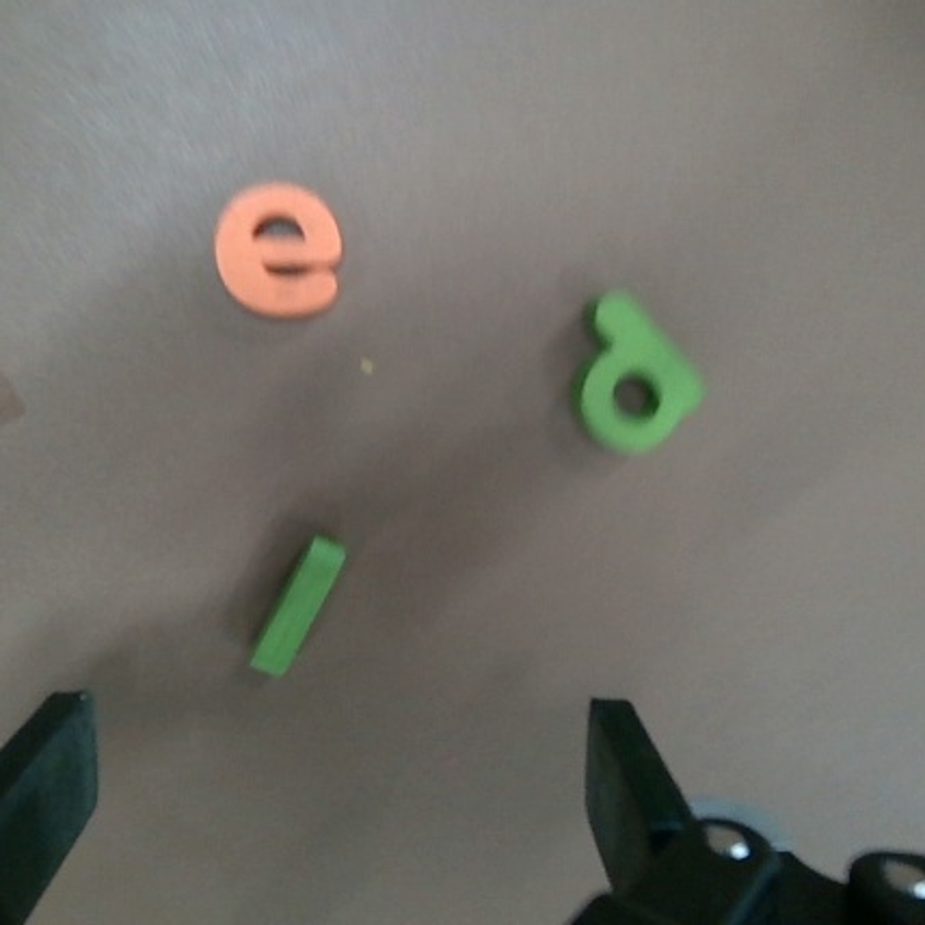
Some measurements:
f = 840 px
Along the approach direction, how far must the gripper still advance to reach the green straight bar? The green straight bar is 20 millimeters ahead.
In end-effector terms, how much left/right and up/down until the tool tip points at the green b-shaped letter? It needs 63 millimeters to the right and 64 millimeters up.
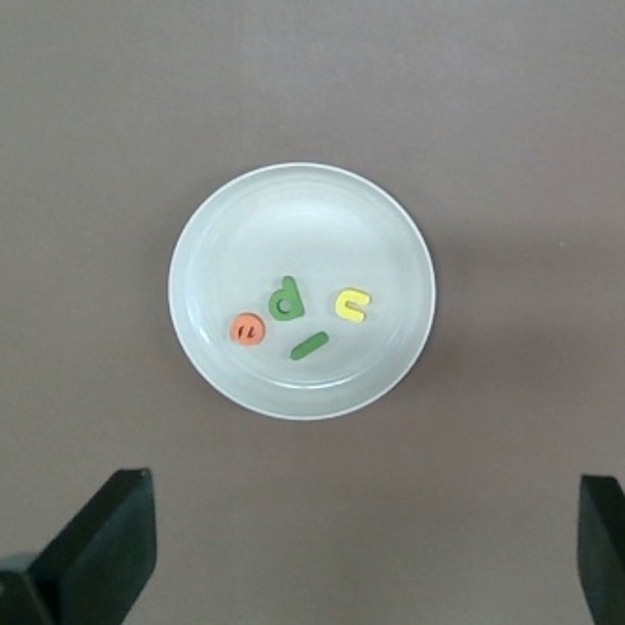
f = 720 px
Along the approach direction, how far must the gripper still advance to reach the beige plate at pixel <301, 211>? The beige plate at pixel <301, 211> is 393 millimeters ahead.
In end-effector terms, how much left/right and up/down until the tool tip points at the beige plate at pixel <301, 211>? It needs 76 millimeters to the left and 26 millimeters up.
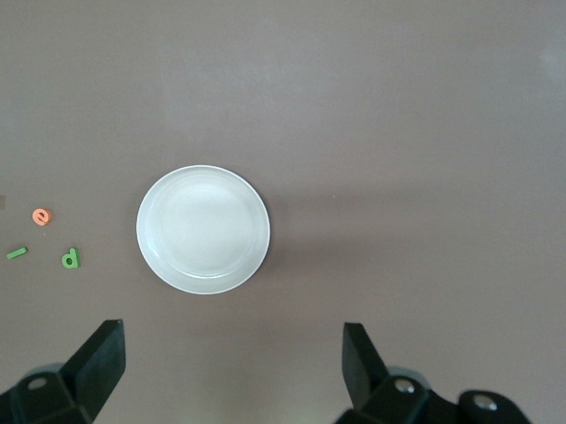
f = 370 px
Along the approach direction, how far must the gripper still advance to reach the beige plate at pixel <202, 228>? The beige plate is 406 millimeters ahead.
